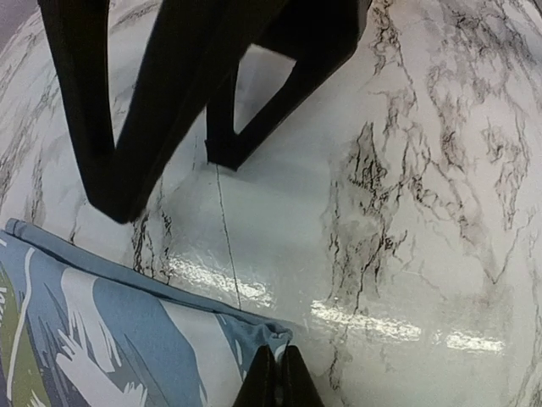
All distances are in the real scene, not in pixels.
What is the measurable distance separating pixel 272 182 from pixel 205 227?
0.129 ft

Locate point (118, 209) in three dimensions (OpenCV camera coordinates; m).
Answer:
(-0.037, 0.000, 0.061)

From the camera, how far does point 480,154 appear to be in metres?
0.139

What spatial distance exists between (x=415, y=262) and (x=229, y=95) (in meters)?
0.115

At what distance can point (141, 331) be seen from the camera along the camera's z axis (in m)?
0.119

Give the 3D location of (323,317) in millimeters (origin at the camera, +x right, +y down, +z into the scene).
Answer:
(21, 48, 120)

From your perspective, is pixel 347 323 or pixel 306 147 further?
pixel 306 147

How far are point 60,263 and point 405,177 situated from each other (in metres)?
0.198

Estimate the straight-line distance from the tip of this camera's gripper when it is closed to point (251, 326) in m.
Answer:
0.029

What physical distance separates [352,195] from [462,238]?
6.4cm

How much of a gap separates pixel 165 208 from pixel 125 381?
0.093 m

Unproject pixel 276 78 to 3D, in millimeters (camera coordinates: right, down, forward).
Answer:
(0, -79, 161)

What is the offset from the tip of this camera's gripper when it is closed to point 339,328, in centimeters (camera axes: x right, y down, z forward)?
(2.7, 0.0, 2.5)

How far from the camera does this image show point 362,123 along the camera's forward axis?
0.486ft

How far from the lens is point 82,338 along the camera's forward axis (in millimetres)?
119

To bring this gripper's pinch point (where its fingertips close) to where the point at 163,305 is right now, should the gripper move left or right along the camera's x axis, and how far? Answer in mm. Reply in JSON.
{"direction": "left", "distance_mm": 55}

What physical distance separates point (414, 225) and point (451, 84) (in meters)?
0.108

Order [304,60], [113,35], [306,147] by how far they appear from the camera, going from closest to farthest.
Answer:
[304,60], [306,147], [113,35]

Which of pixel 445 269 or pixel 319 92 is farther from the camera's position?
pixel 319 92

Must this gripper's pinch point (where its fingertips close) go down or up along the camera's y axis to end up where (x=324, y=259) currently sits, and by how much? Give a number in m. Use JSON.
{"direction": "up", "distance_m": 0.030}

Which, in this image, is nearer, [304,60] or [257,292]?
[304,60]

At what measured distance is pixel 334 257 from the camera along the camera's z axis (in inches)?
5.03

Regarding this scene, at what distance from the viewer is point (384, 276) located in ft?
0.405

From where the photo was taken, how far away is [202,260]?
131 millimetres

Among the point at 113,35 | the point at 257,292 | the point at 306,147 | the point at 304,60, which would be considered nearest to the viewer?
the point at 304,60

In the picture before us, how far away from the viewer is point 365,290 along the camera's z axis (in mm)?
122

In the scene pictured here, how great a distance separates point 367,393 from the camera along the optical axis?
10.8cm
